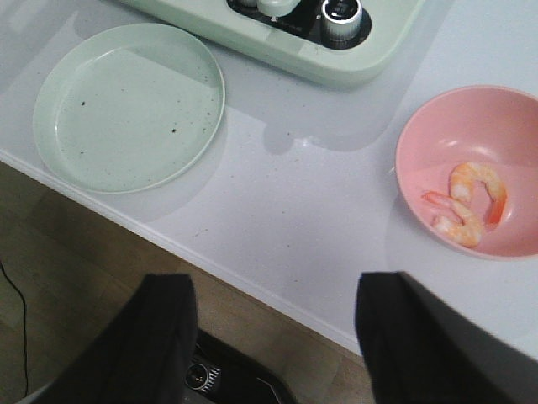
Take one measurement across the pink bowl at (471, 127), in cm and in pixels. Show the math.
Actual size ~ 12.3 cm
Opposite edges: (466, 87), (466, 250)
Size in pixels = 250 - 87 = 163 px
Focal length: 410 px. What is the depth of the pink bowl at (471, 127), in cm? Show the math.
Depth = focal length * actual size / size in pixels = 410 * 12.3 / 163 = 30.9 cm
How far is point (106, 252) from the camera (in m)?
1.19
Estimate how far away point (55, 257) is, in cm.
120.2
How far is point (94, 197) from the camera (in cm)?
38.1
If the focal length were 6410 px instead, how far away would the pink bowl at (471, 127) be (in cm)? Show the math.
Depth = focal length * actual size / size in pixels = 6410 * 12.3 / 163 = 483.7 cm
